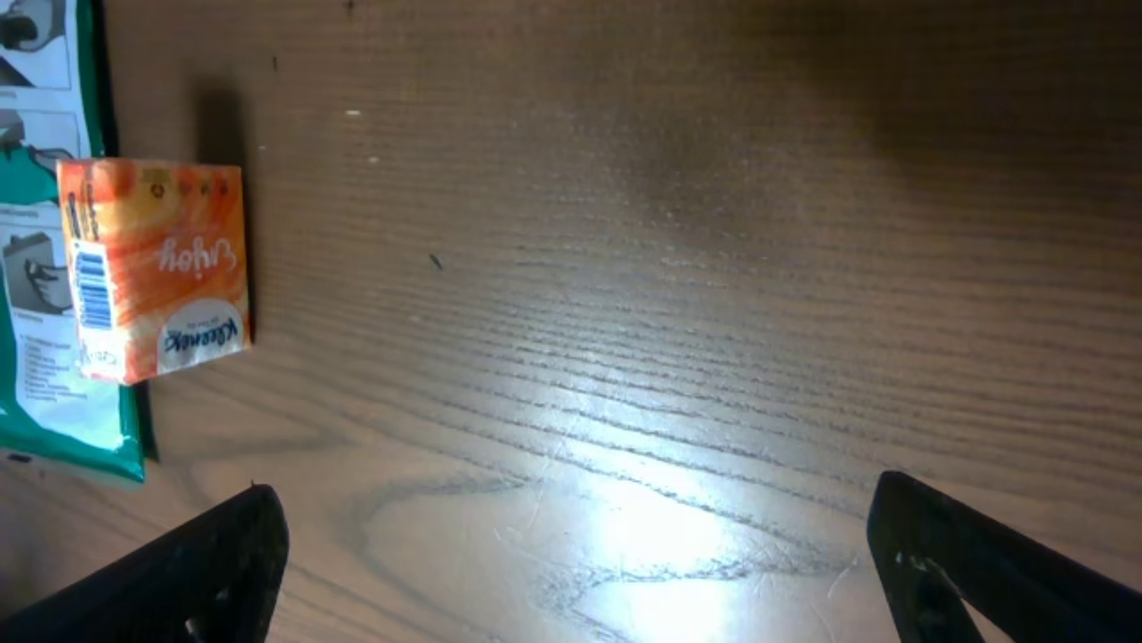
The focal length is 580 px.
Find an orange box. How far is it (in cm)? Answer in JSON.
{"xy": [152, 211], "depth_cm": 19.3}
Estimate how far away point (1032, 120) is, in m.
0.14
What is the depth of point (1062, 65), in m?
0.14
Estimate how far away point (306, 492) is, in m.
0.25
